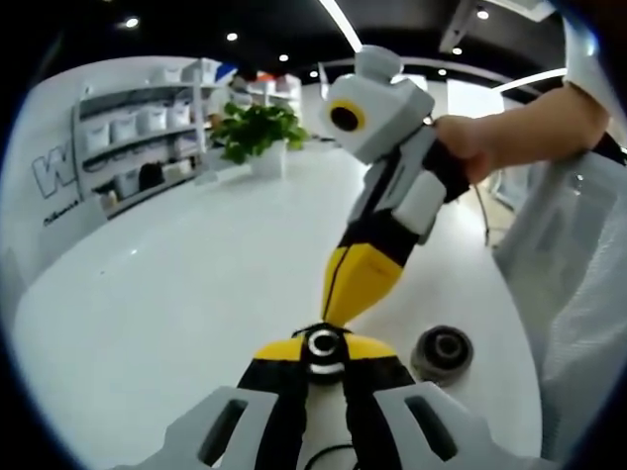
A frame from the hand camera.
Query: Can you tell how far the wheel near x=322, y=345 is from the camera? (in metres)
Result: 0.120 m.
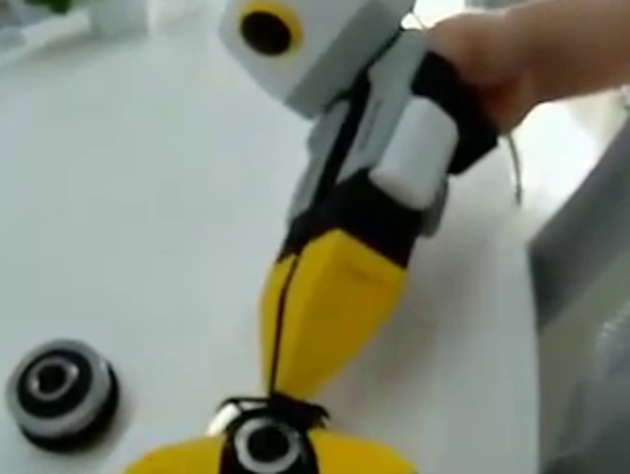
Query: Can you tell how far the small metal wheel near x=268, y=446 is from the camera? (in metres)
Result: 0.121 m.
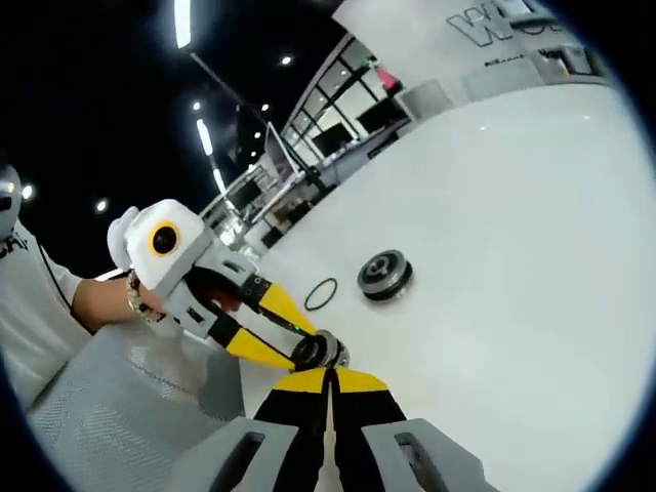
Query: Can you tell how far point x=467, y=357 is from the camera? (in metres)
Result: 0.085 m.
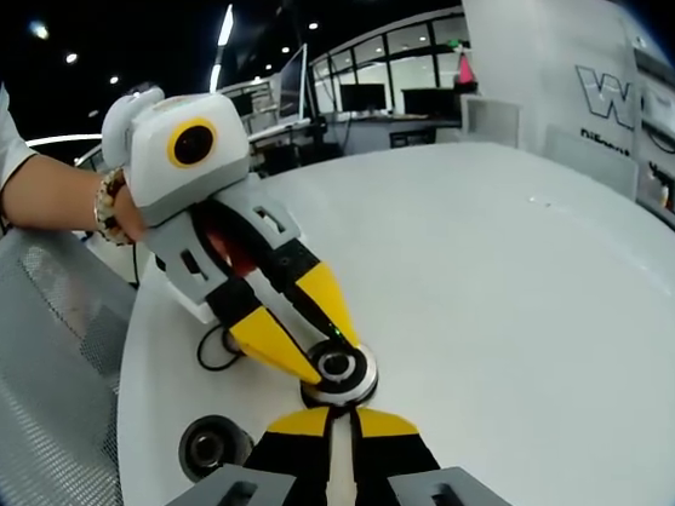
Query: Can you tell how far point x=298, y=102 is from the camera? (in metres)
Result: 0.631 m.
